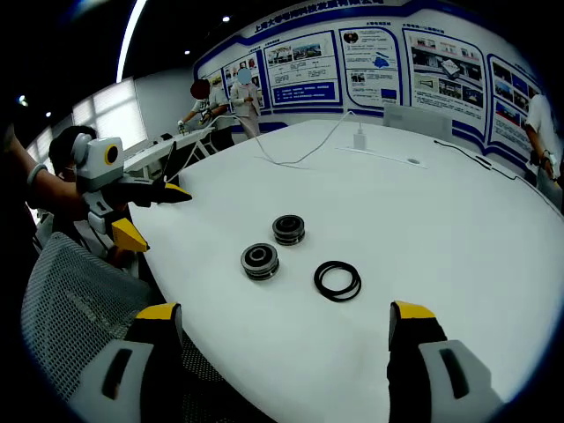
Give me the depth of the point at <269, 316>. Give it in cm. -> 16.0cm.
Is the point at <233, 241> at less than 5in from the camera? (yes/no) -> No.
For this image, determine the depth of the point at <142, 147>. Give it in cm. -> 298.2cm.
